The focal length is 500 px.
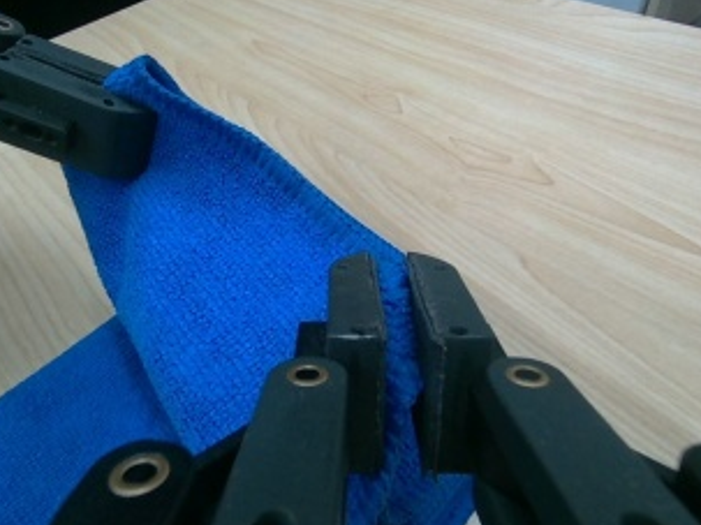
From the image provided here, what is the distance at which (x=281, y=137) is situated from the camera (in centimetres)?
29.2

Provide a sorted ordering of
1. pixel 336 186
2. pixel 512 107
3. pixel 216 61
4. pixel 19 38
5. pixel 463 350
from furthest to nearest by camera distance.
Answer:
1. pixel 216 61
2. pixel 512 107
3. pixel 336 186
4. pixel 19 38
5. pixel 463 350

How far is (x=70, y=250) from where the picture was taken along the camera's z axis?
24.8cm

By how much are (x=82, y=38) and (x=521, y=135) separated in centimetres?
37.2

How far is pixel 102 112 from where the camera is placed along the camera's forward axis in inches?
5.11

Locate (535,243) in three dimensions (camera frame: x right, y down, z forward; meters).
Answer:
(0.080, -0.008, 0.219)

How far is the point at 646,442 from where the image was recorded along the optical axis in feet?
0.524

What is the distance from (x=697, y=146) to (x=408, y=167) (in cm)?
14.3

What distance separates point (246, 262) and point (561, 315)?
0.435 ft

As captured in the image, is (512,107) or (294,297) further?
(512,107)

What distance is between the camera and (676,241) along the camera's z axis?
0.694 feet

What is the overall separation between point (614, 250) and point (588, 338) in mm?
48

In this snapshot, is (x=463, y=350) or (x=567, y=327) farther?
(x=567, y=327)

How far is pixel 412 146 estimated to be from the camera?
10.77 inches

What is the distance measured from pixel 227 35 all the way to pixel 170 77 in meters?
0.283

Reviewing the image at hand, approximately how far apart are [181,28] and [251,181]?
1.147 ft

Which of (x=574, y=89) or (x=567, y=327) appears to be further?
(x=574, y=89)

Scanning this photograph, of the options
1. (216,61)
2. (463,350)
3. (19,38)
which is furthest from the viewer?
(216,61)

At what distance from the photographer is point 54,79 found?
130mm

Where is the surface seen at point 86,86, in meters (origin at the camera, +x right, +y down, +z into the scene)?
(-0.070, -0.047, 0.133)

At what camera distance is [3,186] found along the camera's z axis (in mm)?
292

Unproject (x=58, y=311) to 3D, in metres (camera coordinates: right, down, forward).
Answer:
(-0.131, 0.022, 0.223)

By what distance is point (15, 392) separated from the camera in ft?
0.573
